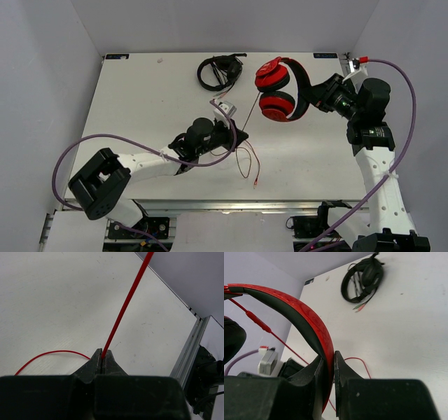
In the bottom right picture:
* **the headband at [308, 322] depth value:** 0.110 m
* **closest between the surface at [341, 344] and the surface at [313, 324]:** The surface at [313, 324]
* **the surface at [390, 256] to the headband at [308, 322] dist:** 0.557 m
